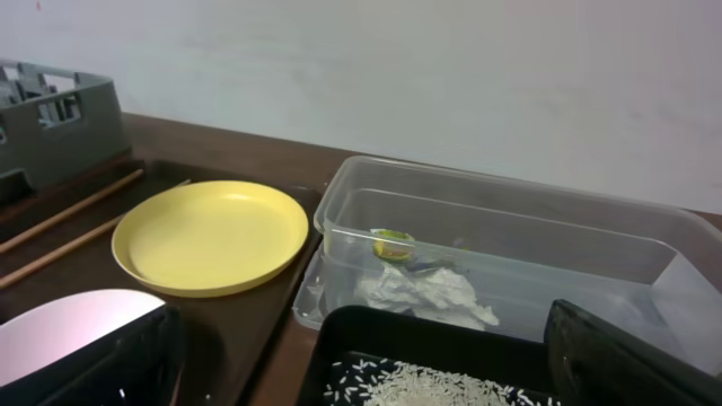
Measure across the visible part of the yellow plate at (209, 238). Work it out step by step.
Real size ≈ 18.0 cm
Edges: (113, 239), (305, 239)
Size in pixels = 305 - 113 = 192 px
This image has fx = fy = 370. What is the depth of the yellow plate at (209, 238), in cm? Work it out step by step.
Depth = focal length · real size / size in pixels = 370 · 18.0 / 192 = 34.7 cm
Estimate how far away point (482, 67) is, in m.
0.518
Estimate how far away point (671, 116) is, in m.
0.494
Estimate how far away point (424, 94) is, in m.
0.553
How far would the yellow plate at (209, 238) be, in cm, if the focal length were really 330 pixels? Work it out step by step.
Depth = focal length · real size / size in pixels = 330 · 18.0 / 192 = 30.9 cm
